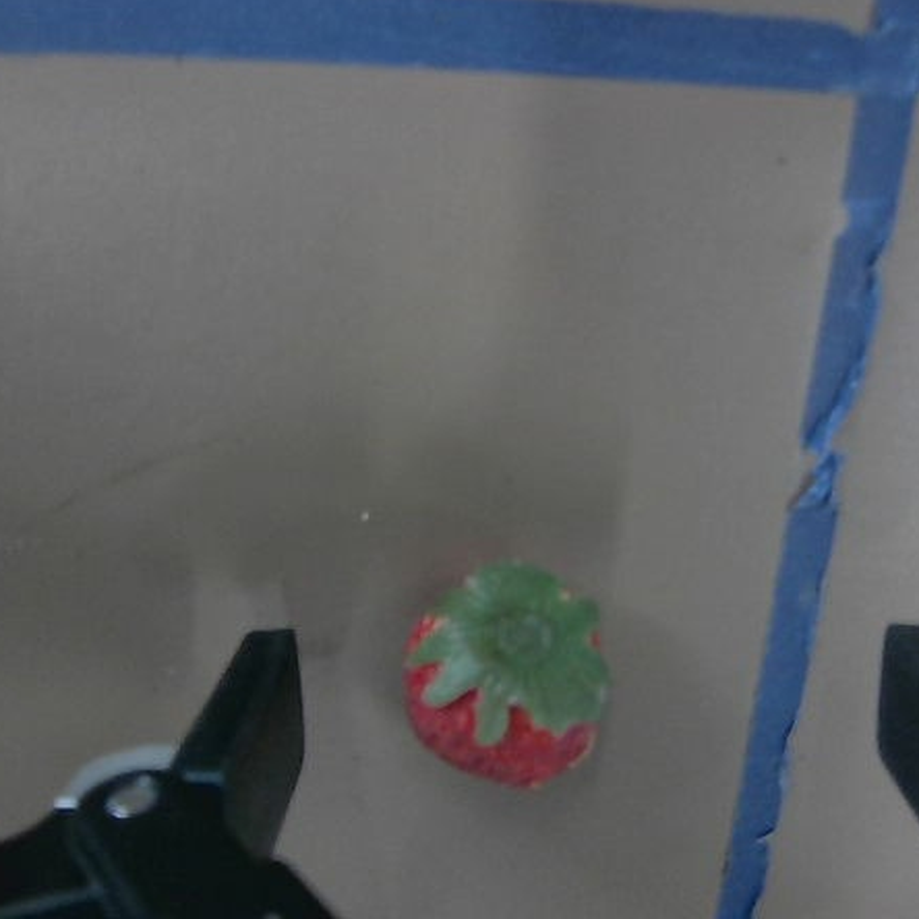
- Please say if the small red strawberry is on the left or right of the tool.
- Left
